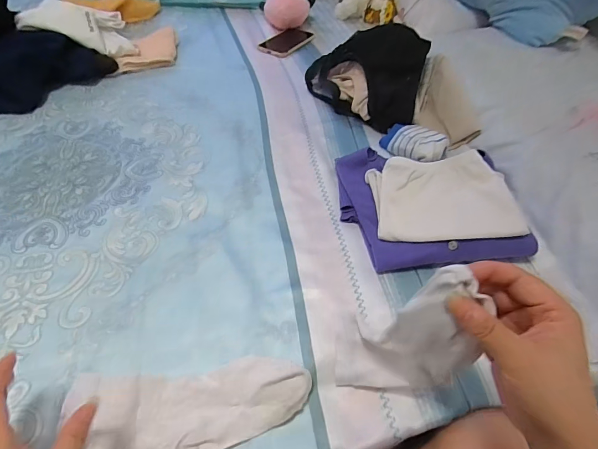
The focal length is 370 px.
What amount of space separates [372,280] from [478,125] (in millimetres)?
369

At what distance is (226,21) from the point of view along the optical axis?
94.5 centimetres

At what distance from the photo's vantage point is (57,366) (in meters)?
0.38

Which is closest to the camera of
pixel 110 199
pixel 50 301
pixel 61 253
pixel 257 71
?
pixel 50 301

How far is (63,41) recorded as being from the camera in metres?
0.69

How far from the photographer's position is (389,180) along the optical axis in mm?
535

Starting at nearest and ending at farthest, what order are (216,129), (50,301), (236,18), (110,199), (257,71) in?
(50,301) < (110,199) < (216,129) < (257,71) < (236,18)

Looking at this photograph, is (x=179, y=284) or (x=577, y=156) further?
(x=577, y=156)

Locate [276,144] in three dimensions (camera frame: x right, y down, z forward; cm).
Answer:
(-4.0, -13.7, 63.0)

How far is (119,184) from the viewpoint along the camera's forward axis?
0.55m

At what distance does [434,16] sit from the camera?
88.1 cm

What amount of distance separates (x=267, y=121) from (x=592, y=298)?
546 mm

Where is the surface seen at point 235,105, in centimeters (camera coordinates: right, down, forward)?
(-12.0, -22.5, 69.3)

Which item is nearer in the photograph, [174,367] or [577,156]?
[174,367]

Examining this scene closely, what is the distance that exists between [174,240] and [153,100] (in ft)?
1.08

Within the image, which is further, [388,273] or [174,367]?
[388,273]

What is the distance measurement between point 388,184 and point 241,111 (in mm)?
321

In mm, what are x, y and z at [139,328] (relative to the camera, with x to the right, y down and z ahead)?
(-177, 116, 407)

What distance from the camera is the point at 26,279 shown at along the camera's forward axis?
434 mm

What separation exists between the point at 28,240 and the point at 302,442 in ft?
1.36

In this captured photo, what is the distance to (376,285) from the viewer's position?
45.9 cm

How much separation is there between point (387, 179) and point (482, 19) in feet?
1.91

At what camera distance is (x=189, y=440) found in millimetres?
342
